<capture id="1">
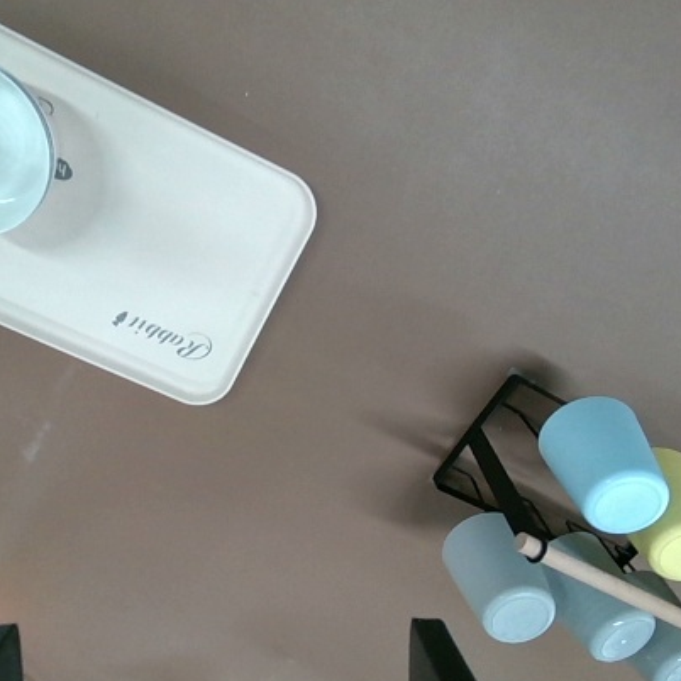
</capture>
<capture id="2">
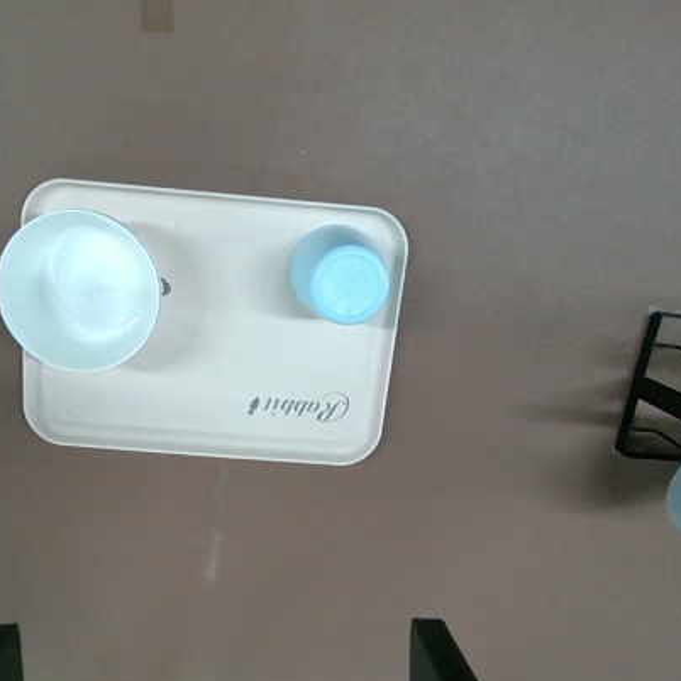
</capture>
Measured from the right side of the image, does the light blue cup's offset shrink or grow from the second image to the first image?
shrink
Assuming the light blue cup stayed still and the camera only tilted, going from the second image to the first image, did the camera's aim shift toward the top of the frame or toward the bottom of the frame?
toward the top of the frame
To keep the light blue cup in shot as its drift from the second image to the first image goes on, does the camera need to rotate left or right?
right
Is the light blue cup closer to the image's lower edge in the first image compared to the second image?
yes
